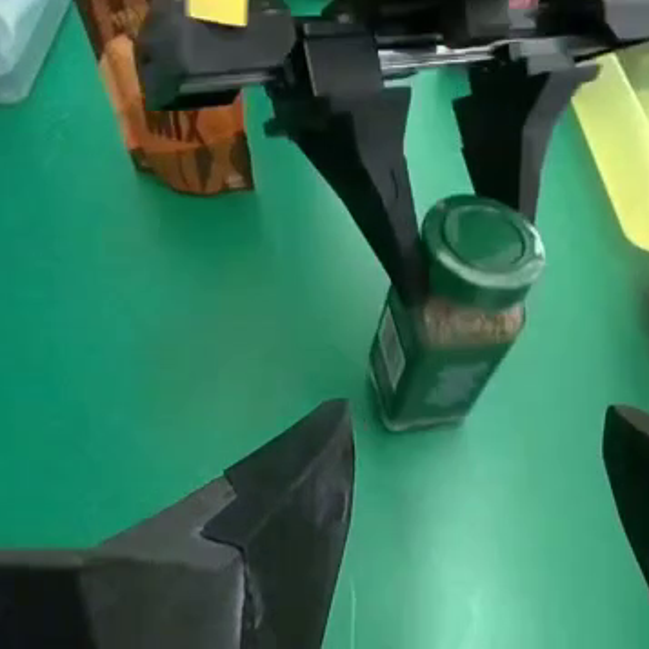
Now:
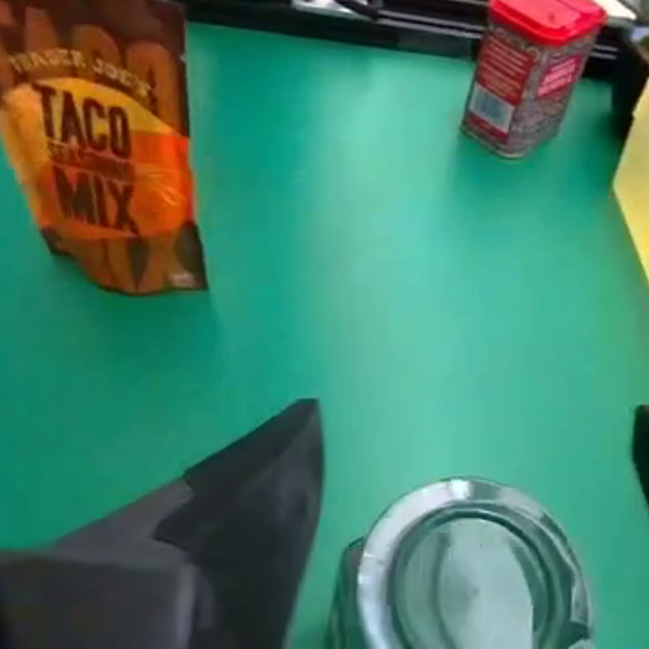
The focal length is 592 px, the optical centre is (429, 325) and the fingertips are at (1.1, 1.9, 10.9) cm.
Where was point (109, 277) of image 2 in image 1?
[183, 183]
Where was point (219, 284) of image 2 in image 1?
[262, 186]
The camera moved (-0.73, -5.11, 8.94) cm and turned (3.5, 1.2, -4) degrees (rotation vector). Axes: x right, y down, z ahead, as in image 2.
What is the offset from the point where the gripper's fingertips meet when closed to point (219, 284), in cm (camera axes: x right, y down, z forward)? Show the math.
In image 1: (262, 186)
Lens distortion: small
Corrected for the turn = (262, 186) rotated by (-3.5, -1.2, 4) degrees = (260, 211)
Shift in y = 211 − 284 = -73 px
Pixels from centre = 211 − 325 = -114 px
Depth = (focal length × move down − pixels from centre × move ahead) / shift = (592 × (-5.11) − (-114) × 8.94) / (-73) = (-3025.12 − (-1019.16)) / (-73) = -2005.96 / (-73) = 27.5 cm
Right of the camera = (x − centre x) × depth / focal length = (219 − 429) × 27.5 / 592 = -9.8 cm
Down from the camera = (y − centre y) × depth / focal length = (284 − 325) × 27.5 / 592 = -1.9 cm
From the fingertips = (right, down, depth) − fingertips = (-9.8, -1.9, 27.5) − (1.1, 1.9, 10.9) = (-10.9, -3.8, 16.6) cm
Between the fingers? no
